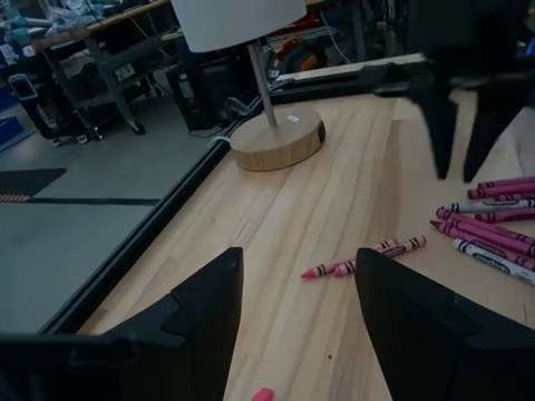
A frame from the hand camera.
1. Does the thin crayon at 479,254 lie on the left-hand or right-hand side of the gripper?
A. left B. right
B
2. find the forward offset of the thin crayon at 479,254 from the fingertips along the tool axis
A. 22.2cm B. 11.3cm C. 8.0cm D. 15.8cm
D
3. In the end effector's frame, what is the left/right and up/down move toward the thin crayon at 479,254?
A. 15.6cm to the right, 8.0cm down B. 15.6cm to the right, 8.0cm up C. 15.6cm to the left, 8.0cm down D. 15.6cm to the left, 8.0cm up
A
